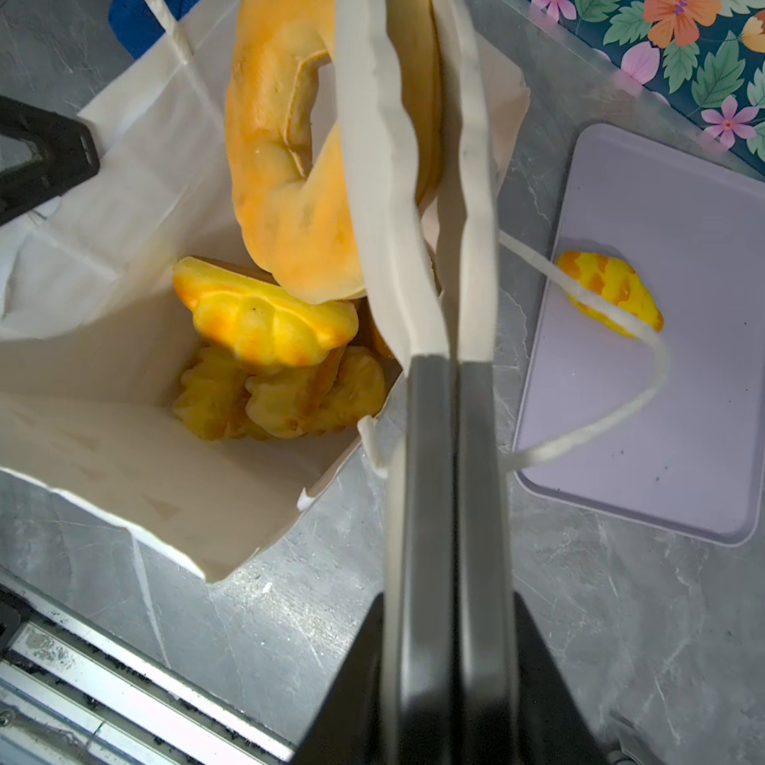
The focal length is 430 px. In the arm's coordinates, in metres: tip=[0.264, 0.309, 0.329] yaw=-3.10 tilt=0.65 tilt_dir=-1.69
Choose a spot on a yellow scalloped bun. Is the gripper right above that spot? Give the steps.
Yellow scalloped bun: pixel (262, 320)
Where the gripper would land: (400, 486)
Gap right in the picture ≈ -0.075 m
Gap up in the picture ≈ 0.093 m
Picture right, in the arm's axes = (cos(yaw), sin(yaw)) = (cos(-3.10), sin(-3.10)) = (-0.999, -0.042)
Picture up, in the arm's axes = (-sin(yaw), cos(yaw)) = (0.042, -0.999)
Move = gap right × picture right + gap up × picture up = -0.075 × (-0.999, -0.042) + 0.093 × (0.042, -0.999) = (0.079, -0.090) m
Goal = tip + move = (0.264, 0.309) + (0.079, -0.090) = (0.343, 0.219) m
Distance to move = √(0.079² + (-0.090)²) = 0.120 m
Lined up (within 0.02 m)? 0.120 ≥ 0.02, so no
